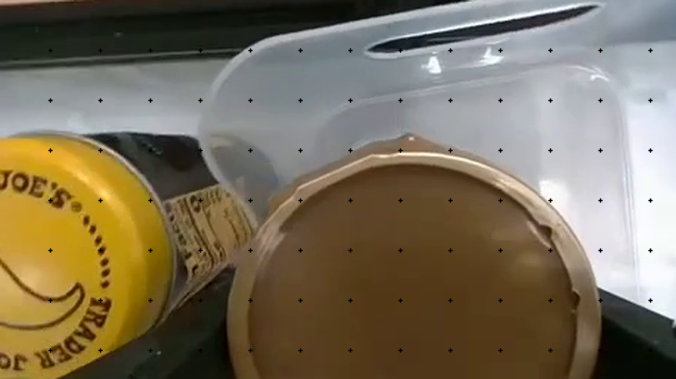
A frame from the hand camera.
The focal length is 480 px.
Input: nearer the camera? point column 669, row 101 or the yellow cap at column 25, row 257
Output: yellow cap at column 25, row 257
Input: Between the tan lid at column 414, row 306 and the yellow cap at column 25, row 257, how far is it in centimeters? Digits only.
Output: 7.1
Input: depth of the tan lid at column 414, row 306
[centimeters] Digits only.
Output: 7.7
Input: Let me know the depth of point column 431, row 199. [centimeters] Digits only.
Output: 7.5
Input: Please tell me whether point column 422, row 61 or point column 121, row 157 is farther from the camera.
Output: point column 422, row 61
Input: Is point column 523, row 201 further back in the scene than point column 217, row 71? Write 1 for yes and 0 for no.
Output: 0
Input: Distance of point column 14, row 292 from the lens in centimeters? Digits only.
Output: 9.0
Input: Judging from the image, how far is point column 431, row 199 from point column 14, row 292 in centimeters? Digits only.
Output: 7.9
